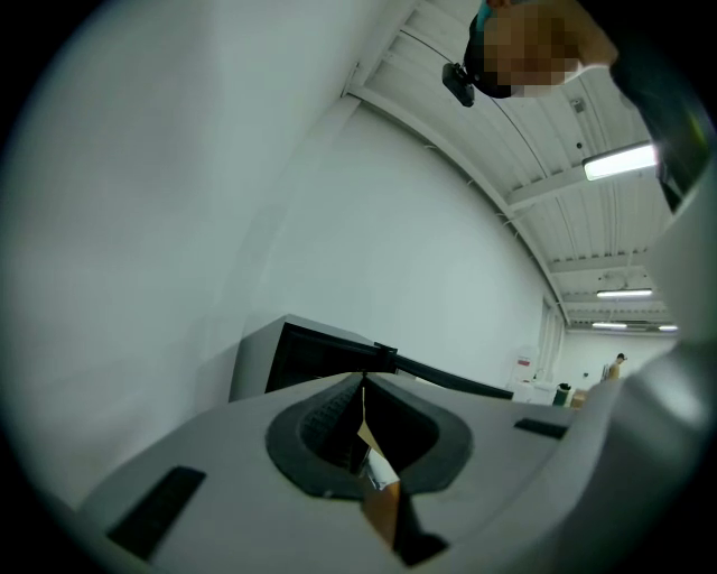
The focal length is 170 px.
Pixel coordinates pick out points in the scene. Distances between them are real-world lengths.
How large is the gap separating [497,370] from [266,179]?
2.567 m

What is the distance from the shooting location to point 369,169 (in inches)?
38.06

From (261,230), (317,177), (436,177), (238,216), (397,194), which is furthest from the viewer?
(436,177)

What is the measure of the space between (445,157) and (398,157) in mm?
628

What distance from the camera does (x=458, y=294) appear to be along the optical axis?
1197mm

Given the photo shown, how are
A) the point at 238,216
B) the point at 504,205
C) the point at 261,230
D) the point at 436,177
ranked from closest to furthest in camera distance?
the point at 238,216, the point at 261,230, the point at 436,177, the point at 504,205

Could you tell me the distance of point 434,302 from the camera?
109.0 centimetres

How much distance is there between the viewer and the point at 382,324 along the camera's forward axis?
93.0cm

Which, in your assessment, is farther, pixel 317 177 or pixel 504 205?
pixel 504 205

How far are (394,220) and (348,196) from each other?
1.040 feet

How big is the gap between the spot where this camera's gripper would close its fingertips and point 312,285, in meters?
0.731

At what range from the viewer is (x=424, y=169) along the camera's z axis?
1.159 m

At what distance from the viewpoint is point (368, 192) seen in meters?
0.950

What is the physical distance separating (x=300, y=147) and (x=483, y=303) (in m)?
1.836

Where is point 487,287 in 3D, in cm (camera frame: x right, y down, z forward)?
(120.6, 0.9, 137.7)

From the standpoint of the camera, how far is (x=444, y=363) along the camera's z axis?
1111 millimetres

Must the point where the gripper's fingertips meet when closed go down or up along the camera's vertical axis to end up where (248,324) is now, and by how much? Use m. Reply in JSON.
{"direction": "down", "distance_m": 0.116}

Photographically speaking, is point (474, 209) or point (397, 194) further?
point (474, 209)

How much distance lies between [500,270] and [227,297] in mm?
2257

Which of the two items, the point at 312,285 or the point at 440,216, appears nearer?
the point at 312,285

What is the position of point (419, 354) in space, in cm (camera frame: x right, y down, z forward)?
(38.6, 44.4, 102.2)

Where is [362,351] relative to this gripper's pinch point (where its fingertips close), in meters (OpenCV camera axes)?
(0.000, 0.171, 0.452)

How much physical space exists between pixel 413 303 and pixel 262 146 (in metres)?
1.102

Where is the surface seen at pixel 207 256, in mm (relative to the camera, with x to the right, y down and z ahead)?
(-519, -104, 457)

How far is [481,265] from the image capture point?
135.0 cm

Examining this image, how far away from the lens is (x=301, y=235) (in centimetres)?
79.1

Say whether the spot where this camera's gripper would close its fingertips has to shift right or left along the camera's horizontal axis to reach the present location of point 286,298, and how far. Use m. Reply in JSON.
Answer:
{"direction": "left", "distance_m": 0.351}
